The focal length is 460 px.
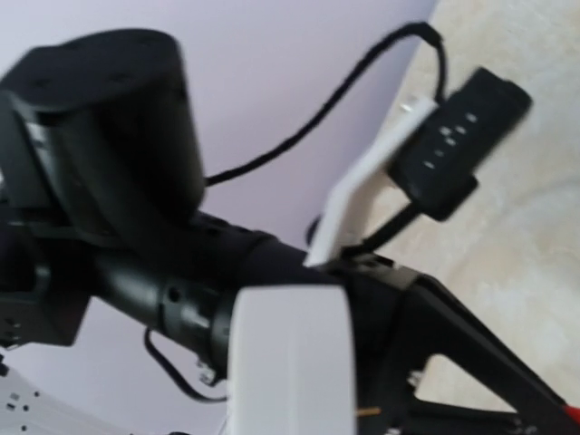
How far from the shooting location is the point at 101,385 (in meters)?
0.675

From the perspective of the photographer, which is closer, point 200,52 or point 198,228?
point 198,228

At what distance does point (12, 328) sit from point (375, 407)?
0.513 ft

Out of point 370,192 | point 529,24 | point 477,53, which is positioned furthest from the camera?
point 477,53

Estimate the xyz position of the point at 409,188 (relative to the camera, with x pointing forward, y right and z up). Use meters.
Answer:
(0.151, 0.041, 0.010)

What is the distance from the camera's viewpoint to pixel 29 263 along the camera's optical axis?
0.574 ft

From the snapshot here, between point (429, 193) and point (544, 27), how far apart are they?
320 mm

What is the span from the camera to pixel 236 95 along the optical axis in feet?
2.020

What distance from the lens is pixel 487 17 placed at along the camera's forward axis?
453 mm

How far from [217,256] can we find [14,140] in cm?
8.1

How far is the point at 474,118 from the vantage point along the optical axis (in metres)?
0.138

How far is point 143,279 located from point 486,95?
5.46 inches

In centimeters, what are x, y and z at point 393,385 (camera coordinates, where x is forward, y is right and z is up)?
(13.6, 3.3, -5.2)

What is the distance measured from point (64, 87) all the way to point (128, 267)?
0.253 ft

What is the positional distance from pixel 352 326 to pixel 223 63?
53.4cm

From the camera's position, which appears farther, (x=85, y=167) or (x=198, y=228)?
(x=198, y=228)

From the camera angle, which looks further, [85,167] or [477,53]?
[477,53]

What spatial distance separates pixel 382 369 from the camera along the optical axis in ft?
0.443

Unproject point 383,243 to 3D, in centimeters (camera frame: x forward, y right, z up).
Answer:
(17.0, 3.7, -0.9)

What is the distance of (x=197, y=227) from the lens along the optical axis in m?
0.175

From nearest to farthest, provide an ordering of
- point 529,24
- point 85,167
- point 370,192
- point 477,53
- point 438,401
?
point 85,167
point 370,192
point 438,401
point 529,24
point 477,53

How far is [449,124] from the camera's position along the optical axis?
0.467ft

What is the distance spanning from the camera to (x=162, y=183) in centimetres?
14.5
